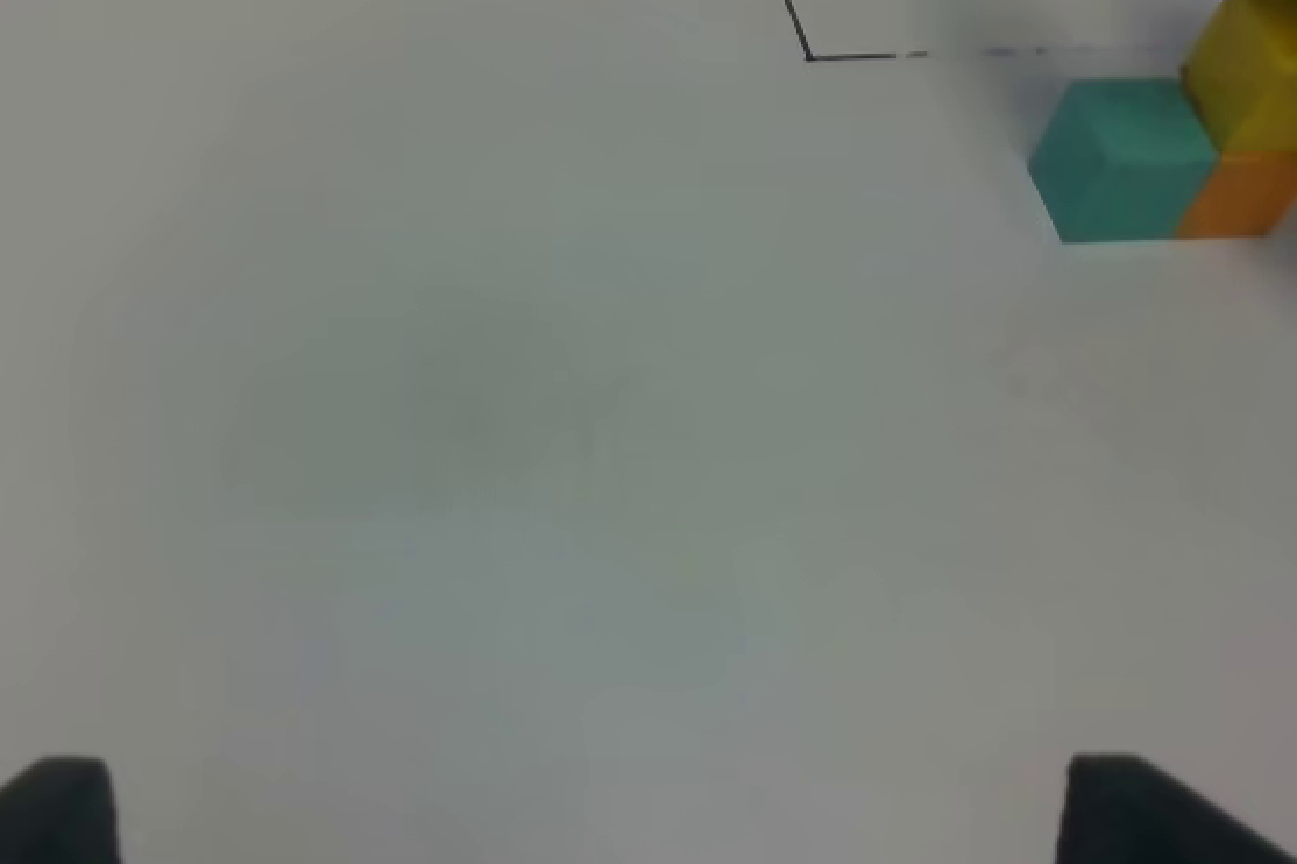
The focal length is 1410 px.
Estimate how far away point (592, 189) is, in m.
0.487
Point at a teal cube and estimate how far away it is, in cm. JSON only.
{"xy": [1123, 159], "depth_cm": 46.8}
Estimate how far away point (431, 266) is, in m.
0.458
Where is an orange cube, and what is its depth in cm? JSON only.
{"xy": [1246, 194], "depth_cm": 48.9}
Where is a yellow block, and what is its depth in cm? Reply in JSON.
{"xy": [1242, 66], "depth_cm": 46.0}
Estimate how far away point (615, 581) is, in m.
0.397
